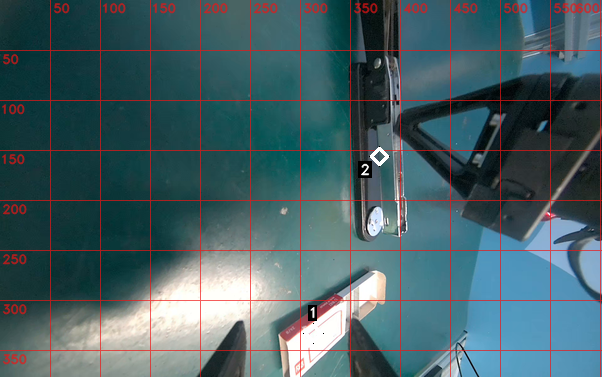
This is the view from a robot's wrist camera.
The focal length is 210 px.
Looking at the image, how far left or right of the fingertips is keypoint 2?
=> 7.4 centimetres right
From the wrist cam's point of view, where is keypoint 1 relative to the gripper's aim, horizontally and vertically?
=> 1.4 centimetres right, 8.2 centimetres down
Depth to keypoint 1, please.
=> 17.5 centimetres
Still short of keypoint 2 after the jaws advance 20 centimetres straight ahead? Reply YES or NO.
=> NO
